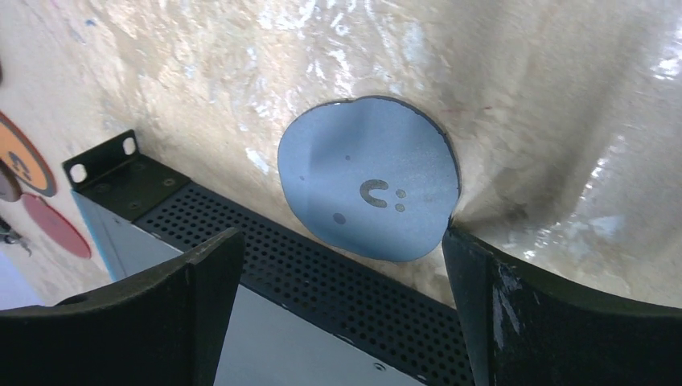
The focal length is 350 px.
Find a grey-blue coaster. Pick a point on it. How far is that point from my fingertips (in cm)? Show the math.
Where the fingertips would meet: at (343, 234), depth ~ 15.0 cm
Grey-blue coaster: at (365, 160), depth ~ 14.6 cm
Forward = object depth - fingertip depth = 14.6 - 15.0 = -0.4 cm
Right of the fingertips ~ 0.9 cm
Down from the fingertips ~ -3.1 cm
Straight-line distance = sqrt(forward**2 + right**2 + down**2) = sqrt((-0.4)**2 + 0.9**2 + (-3.1)**2) = 3.3 cm
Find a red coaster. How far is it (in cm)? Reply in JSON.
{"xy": [55, 225], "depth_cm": 36.6}
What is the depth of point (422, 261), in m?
0.168
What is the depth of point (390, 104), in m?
0.128
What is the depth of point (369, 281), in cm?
18.0
